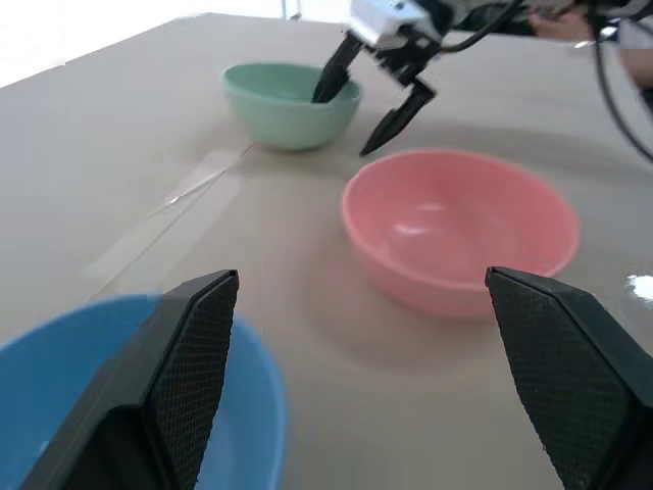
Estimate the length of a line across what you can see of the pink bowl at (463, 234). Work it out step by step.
Actual size ≈ 13.5 cm
Edge pixels: (349, 234), (579, 234)
Size in pixels = 579 - 349 = 230 px
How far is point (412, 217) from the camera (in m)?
0.312
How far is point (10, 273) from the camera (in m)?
0.293
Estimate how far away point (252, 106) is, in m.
0.372
